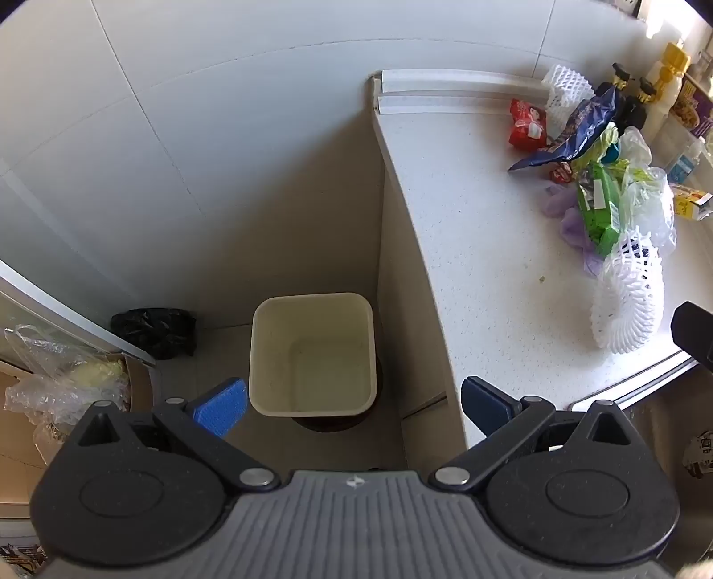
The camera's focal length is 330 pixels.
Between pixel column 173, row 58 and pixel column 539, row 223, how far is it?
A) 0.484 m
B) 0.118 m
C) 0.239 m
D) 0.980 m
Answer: A
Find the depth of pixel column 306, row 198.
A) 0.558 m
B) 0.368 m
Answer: A
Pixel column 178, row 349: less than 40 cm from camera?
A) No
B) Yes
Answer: A
